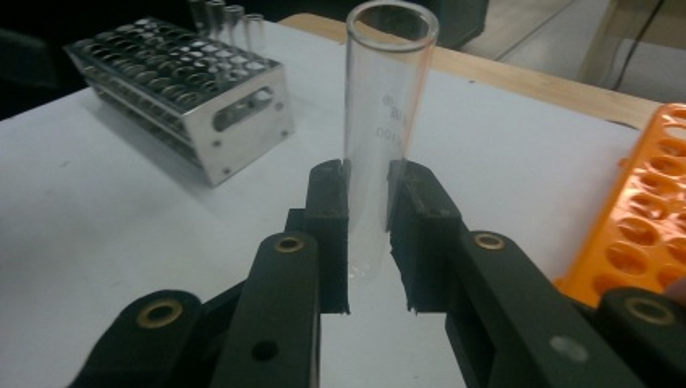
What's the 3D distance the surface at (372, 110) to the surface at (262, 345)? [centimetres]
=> 4.7 centimetres
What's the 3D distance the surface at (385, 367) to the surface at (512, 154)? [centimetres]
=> 21.9 centimetres
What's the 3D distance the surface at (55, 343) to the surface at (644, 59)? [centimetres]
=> 239.1 centimetres
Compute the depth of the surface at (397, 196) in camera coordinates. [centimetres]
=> 9.1 centimetres
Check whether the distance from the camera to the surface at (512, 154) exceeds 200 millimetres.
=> Yes
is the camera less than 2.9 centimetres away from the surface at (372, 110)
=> No
